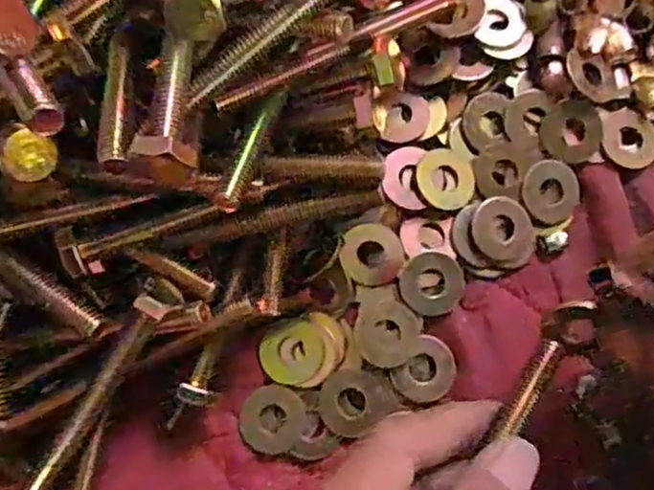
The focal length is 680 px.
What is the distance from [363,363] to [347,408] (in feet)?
0.059

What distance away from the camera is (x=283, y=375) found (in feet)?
0.839

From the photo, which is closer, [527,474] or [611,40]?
[527,474]

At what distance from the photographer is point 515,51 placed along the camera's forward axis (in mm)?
266

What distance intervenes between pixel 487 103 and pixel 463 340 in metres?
0.095

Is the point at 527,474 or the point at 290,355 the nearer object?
the point at 527,474

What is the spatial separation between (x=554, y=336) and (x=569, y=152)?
0.275 feet

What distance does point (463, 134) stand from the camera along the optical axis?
0.883ft

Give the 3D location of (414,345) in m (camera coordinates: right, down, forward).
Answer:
(0.033, 0.038, 0.256)

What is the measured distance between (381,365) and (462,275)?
4.7cm

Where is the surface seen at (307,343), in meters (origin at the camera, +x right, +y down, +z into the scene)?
(-0.007, 0.038, 0.259)

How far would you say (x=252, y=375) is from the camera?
0.257 metres

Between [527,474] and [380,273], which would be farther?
[380,273]

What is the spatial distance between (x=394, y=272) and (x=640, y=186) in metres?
0.108

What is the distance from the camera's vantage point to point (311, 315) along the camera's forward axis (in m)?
0.261

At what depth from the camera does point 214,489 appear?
251 millimetres

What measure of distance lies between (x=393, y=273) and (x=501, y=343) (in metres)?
0.049

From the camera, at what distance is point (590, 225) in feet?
0.881

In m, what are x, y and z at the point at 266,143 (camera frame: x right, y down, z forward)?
(-0.020, -0.033, 0.220)

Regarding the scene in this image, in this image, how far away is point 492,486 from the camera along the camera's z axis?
0.194 meters

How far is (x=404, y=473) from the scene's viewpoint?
18.9cm
